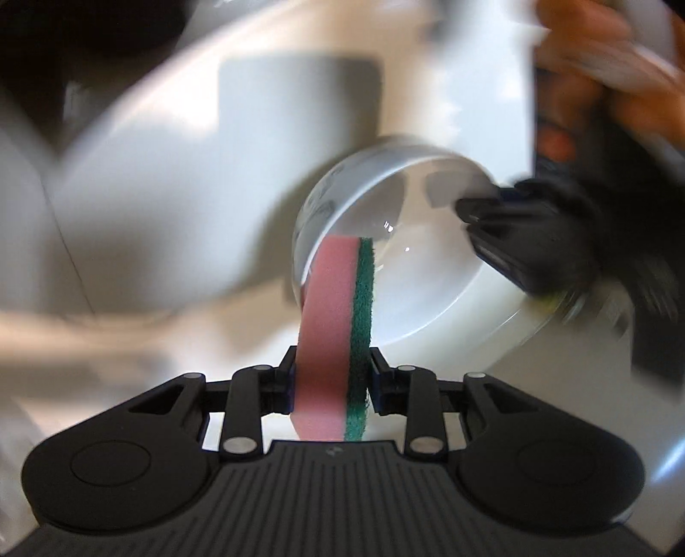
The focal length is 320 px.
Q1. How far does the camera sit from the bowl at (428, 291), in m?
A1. Roughly 0.270 m from the viewpoint.

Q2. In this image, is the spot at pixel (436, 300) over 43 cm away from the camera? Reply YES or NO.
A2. NO

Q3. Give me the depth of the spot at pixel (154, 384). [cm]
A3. 23.5 cm, roughly.

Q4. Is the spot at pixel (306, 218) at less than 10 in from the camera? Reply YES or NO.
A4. YES

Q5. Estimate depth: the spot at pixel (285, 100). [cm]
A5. Roughly 14.8 cm.

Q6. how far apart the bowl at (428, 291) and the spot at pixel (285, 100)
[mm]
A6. Looks like 194 mm.

